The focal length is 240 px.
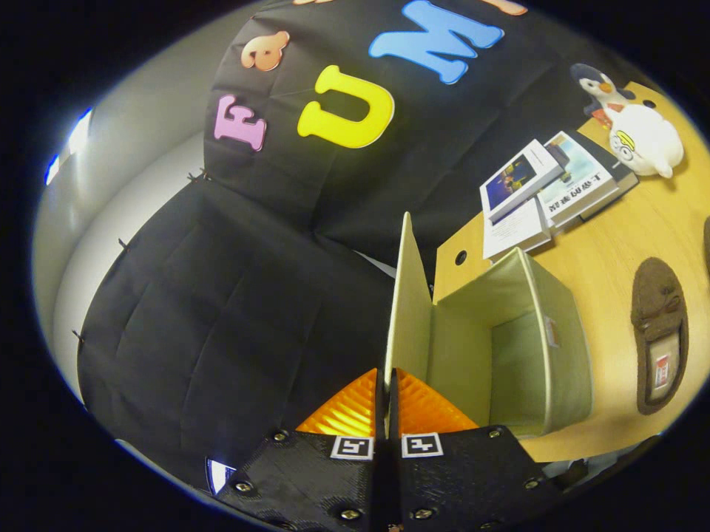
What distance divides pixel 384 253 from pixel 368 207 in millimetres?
287

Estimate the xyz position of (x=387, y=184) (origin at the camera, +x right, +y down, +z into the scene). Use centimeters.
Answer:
(11.3, -34.6, 84.1)

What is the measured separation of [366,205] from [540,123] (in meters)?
0.74

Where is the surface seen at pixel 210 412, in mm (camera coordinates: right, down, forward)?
(-493, 523, 533)

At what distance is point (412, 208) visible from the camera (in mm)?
894

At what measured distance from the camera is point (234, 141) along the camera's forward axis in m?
0.83

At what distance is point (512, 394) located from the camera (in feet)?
0.95

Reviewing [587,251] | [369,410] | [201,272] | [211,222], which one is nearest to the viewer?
[369,410]

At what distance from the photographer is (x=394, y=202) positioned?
0.90 meters

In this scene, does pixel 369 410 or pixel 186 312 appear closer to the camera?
pixel 369 410

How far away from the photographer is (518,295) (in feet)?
1.09

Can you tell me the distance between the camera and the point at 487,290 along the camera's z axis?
34.5cm

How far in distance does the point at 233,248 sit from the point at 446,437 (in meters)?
1.01

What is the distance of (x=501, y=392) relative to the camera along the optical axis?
12.38 inches

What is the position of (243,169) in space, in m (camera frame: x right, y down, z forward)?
(-0.520, -0.501, 0.945)

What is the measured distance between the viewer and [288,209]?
1.07m

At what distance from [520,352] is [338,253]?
0.89 meters

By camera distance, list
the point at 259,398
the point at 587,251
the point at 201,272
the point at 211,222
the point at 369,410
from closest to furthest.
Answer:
1. the point at 369,410
2. the point at 587,251
3. the point at 259,398
4. the point at 201,272
5. the point at 211,222

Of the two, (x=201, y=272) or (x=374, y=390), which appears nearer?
(x=374, y=390)

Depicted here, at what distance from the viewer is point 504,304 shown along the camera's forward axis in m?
0.36

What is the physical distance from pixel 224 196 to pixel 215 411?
3.359 ft

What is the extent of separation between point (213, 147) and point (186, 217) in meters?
0.40

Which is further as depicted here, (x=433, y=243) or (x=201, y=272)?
(x=433, y=243)
